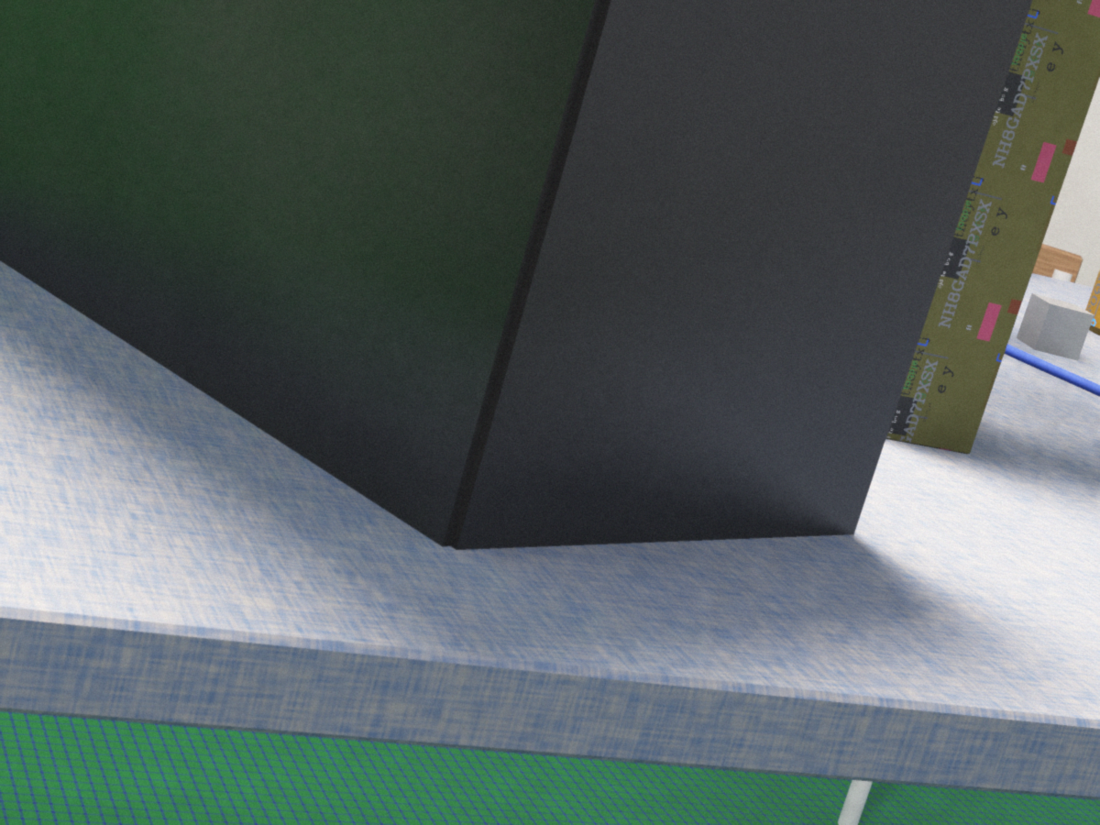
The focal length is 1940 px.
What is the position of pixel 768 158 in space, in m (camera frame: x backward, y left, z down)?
(-0.623, -0.070, -0.082)

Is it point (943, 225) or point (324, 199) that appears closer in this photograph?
point (324, 199)

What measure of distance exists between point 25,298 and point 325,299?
0.528 feet

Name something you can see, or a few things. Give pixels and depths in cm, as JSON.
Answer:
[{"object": "cube", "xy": [1054, 326], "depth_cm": 133.9}]

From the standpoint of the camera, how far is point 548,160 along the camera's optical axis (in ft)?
1.84

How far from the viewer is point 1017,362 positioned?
126.5 cm

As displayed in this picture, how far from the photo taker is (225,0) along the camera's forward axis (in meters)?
0.67

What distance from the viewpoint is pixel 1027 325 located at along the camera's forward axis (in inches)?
53.59

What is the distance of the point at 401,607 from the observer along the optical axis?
53.2 cm

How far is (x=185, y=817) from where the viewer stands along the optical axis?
2305mm

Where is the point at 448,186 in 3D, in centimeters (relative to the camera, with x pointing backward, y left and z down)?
(-59.2, 3.1, -6.9)

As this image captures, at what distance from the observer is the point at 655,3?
56.3 cm

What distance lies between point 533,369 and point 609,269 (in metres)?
0.04

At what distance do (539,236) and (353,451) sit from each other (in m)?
0.10

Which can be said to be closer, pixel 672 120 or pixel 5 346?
pixel 672 120

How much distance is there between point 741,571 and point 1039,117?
344mm

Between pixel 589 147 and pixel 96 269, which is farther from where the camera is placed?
pixel 96 269

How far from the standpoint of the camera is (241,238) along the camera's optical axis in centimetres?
66.5
